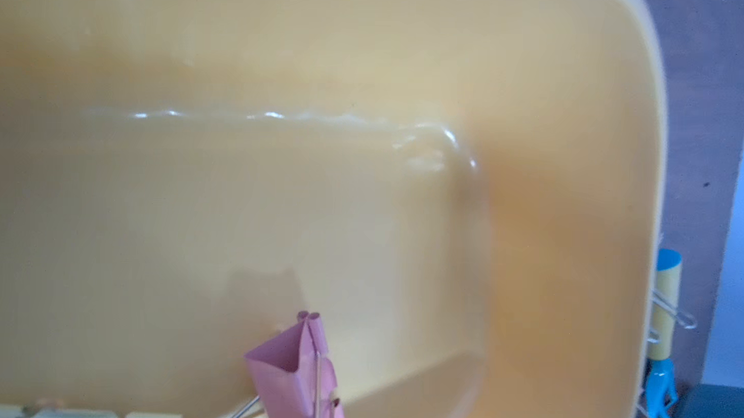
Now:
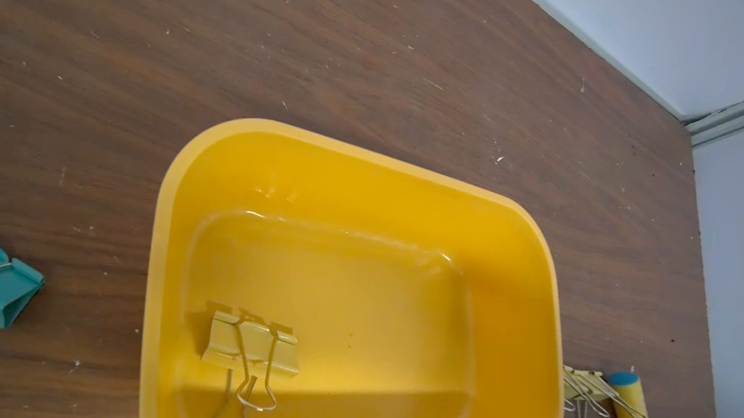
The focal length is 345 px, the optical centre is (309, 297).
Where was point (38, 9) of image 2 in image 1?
out of view
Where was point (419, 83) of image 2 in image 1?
out of view
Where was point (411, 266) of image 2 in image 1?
[383, 167]
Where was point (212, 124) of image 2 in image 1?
out of view
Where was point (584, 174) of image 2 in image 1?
out of view
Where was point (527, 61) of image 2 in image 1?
out of view
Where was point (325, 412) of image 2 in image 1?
out of view
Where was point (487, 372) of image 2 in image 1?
[506, 323]
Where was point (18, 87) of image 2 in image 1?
out of view
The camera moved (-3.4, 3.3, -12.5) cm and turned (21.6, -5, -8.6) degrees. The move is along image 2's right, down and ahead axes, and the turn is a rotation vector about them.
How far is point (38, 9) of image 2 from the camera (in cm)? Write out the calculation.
In image 1: out of view, so can't triangulate
Depth by eye ≈ 18.1 cm
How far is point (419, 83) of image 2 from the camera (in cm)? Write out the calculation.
In image 1: out of view, so can't triangulate
Depth by eye ≈ 29.7 cm
